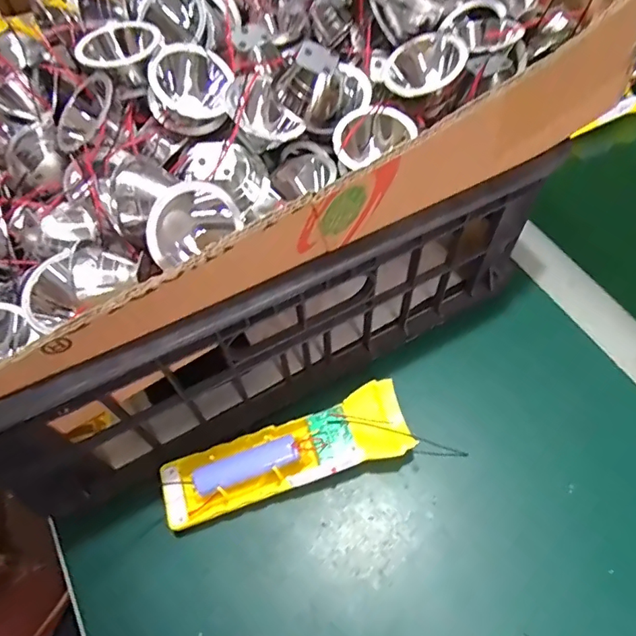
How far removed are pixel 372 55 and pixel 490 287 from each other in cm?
19.4

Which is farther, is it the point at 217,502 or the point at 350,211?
the point at 217,502

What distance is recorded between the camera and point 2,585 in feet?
1.760

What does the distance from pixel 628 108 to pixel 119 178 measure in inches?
20.11

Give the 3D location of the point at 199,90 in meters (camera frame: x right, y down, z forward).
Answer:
(-0.064, -0.127, 0.285)

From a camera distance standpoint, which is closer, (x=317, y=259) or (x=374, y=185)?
(x=374, y=185)

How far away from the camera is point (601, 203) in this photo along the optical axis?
0.820 metres

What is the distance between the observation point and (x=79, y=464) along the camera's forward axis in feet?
1.063

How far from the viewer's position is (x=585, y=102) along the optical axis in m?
0.280

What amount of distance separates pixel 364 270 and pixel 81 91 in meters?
0.185

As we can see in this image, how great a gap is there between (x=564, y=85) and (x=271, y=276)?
0.183m

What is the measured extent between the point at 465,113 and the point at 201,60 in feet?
0.476

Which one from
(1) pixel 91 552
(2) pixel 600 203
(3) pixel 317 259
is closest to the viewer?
(3) pixel 317 259

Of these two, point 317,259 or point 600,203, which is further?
point 600,203

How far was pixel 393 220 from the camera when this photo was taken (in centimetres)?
27.0

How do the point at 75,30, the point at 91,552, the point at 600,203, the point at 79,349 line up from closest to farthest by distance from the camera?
the point at 79,349, the point at 75,30, the point at 91,552, the point at 600,203

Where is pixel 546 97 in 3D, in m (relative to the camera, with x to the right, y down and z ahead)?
(0.121, -0.115, 0.253)

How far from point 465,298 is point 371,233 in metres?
0.151

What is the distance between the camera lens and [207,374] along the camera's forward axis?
303 mm

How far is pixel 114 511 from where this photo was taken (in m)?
0.334

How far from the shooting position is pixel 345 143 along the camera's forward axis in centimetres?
26.9

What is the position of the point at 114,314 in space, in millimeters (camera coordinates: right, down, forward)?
(-86, -1, 221)

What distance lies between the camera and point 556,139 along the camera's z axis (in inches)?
11.50
